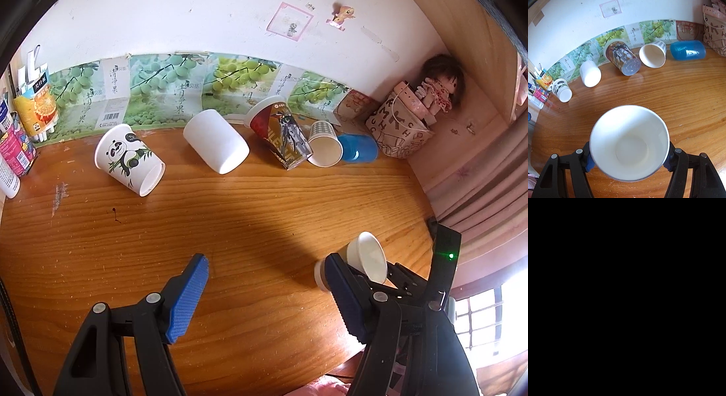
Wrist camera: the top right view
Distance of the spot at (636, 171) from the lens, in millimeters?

65 mm

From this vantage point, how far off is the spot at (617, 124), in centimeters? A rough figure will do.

9 cm

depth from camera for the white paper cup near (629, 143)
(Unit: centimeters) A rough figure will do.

9 cm

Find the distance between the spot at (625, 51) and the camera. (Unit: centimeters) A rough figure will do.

22 cm

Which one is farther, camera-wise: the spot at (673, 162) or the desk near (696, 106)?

The desk near (696, 106)

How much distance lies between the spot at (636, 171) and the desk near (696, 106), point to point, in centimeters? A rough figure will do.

17 cm

